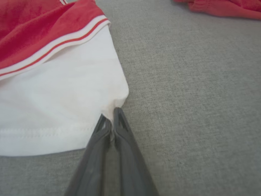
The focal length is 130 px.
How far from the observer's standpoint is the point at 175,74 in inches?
4.80

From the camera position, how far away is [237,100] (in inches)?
4.25

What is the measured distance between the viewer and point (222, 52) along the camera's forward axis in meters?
0.139

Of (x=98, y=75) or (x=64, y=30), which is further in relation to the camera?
(x=64, y=30)

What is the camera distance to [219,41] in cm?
14.9

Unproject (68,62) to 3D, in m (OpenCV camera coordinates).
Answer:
(-0.059, -0.034, 0.124)

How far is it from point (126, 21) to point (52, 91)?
0.427 ft

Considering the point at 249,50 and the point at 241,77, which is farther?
the point at 249,50

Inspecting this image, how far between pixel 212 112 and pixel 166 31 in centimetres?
10.6

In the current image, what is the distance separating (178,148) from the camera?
88 millimetres

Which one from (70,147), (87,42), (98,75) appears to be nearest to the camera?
(70,147)

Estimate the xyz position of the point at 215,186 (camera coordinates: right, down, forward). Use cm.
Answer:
(5.0, 5.2, 7.7)

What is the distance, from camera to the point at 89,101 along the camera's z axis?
102 millimetres

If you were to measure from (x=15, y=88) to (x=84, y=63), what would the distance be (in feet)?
0.208

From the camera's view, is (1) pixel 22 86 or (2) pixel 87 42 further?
(2) pixel 87 42

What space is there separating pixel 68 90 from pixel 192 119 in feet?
0.325

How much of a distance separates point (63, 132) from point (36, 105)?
0.034 metres

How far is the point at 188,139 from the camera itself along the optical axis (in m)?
0.091

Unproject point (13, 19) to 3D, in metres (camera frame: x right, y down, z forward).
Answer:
(-0.126, -0.085, 0.133)

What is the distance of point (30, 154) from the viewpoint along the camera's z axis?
84mm

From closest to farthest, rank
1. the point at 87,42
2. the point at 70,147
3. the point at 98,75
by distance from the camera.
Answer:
the point at 70,147, the point at 98,75, the point at 87,42

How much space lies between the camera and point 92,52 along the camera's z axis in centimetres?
13.2

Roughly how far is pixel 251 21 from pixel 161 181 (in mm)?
217
